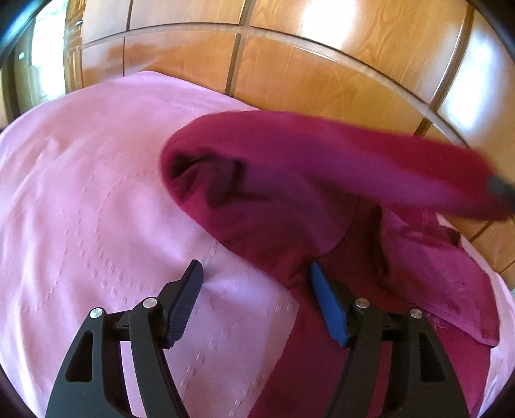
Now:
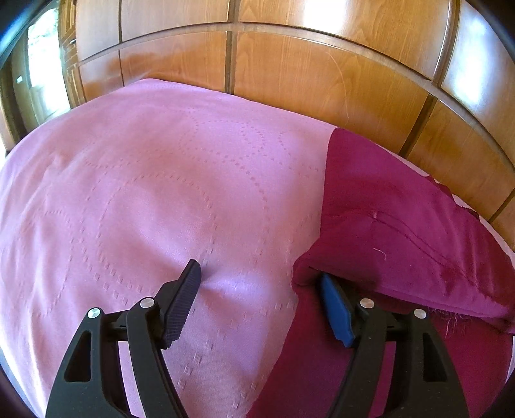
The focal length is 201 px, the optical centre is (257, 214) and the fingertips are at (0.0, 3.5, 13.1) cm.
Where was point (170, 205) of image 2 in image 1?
[172, 204]
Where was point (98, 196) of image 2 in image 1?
[96, 188]
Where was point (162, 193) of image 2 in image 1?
[164, 191]
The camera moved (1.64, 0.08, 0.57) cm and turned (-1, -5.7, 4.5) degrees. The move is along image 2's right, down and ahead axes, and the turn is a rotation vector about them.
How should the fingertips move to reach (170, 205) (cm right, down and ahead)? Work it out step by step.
Same point in image 1: (172, 204)
Lens distortion: small
Without the rotation = (172, 204) rotated by (1, 5.7, -4.5) degrees = (194, 207)
Disparity in x = 194 - 170 = 24 px
Pixels from centre = 194 - 257 = -63 px
Depth = (focal length * move right - pixels from centre * move ahead) / disparity = (201 * 1.64 - (-63) * 0.57) / 24 = (329.64 - (-35.91)) / 24 = 365.55 / 24 = 15.2 cm
Right of the camera ~ -7.1 cm
Down from the camera ~ -0.7 cm
Offset = (right, down, depth) - fingertips = (-7.1, -0.7, 15.2) - (0.0, 3.5, 13.1) = (-7.1, -4.2, 2.1) cm
Between the fingers? no
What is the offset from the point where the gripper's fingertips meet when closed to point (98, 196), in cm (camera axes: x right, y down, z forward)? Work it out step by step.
Same point in image 1: (96, 188)
Lens distortion: too large to triangulate
Depth ~ 13.9 cm
Right of the camera ~ -14.4 cm
Down from the camera ~ -1.6 cm
Offset = (right, down, depth) - fingertips = (-14.4, -1.6, 13.9) - (0.0, 3.5, 13.1) = (-14.4, -5.1, 0.8) cm
Between the fingers? no
